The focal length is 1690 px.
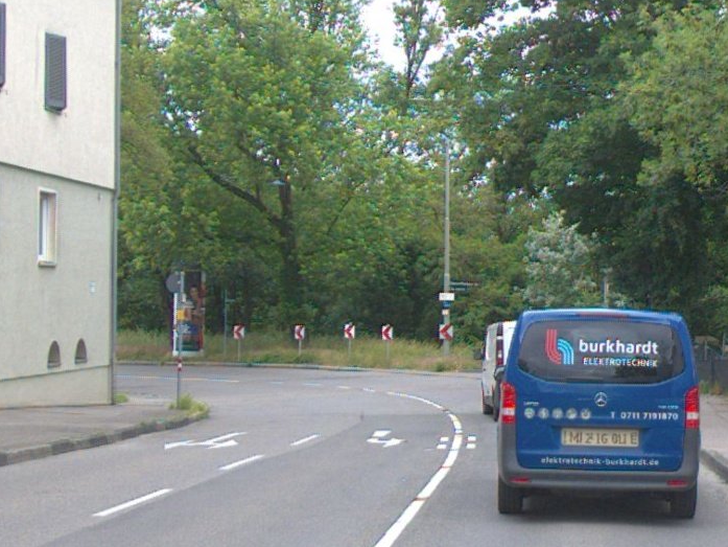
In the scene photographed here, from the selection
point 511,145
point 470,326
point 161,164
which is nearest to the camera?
point 511,145

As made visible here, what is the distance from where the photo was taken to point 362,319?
75.5 meters

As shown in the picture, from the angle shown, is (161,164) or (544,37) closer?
(544,37)

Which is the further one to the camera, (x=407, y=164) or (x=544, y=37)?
(x=407, y=164)

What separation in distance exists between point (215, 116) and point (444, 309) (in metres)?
12.7

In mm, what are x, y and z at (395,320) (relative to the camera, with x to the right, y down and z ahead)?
(1362, 1927, 73344)

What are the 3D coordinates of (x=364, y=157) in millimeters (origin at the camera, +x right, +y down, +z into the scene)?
(44, -4637, 72036)

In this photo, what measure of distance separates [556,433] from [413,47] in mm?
66021

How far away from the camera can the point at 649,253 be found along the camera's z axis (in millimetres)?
48008

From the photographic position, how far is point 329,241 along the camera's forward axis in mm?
73403

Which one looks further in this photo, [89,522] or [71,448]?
[71,448]

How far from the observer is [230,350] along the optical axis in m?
75.6

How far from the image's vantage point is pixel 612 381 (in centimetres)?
1444

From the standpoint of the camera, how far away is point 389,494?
683 inches

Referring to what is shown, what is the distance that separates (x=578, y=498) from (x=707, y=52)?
66.4 ft

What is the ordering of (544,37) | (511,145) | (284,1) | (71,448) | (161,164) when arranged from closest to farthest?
(71,448), (511,145), (544,37), (161,164), (284,1)

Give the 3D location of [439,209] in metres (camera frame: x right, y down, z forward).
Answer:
(3.16, -2.55, 71.26)

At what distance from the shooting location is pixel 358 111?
7601cm

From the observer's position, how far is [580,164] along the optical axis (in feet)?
145

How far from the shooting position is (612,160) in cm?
4623

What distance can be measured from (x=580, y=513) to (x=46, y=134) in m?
22.0

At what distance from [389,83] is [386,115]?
4.86ft

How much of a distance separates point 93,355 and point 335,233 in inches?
1401
